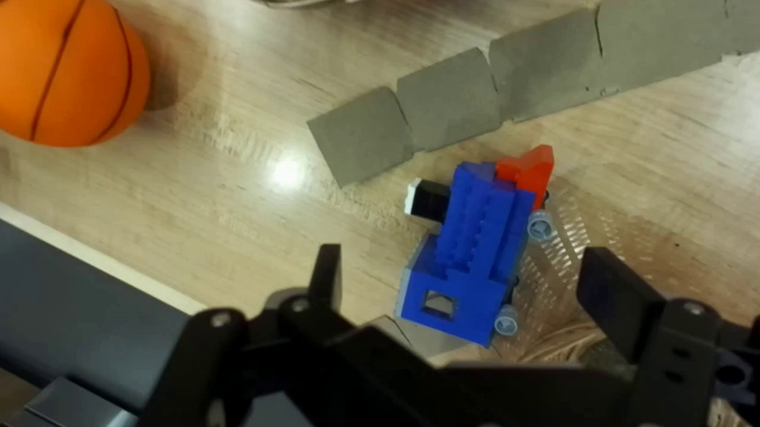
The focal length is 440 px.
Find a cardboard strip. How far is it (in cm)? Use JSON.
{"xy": [447, 93], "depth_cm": 23.5}
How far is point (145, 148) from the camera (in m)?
0.300
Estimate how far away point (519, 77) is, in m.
0.224
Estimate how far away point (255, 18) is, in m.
0.247
